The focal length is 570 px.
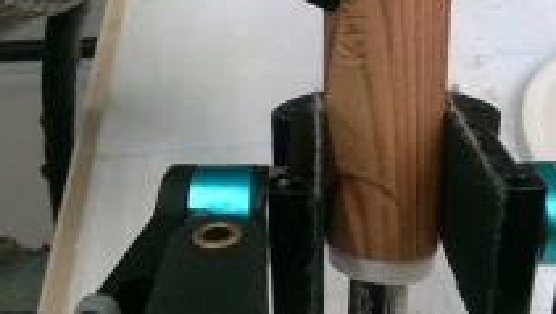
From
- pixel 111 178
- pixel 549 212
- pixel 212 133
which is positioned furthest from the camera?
pixel 212 133

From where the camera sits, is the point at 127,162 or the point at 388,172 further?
the point at 127,162

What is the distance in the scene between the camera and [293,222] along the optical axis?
0.251 feet

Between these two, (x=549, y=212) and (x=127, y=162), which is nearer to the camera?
(x=549, y=212)

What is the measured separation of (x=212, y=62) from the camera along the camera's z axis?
0.388 meters

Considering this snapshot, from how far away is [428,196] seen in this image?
0.295ft

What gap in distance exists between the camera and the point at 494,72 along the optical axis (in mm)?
372

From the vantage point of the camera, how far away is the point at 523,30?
0.407m

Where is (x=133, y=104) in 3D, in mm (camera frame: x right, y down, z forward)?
(-89, -33, 360)

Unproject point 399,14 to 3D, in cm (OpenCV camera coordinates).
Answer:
(1.7, -2.0, 7.9)

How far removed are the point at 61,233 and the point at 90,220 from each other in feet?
0.048

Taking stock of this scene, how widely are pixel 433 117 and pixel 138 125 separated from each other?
28.1cm

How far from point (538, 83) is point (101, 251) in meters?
0.272

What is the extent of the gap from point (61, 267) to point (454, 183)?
0.237m

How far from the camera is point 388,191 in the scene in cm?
8.7

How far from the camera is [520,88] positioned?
36.1 cm

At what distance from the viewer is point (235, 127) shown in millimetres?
343

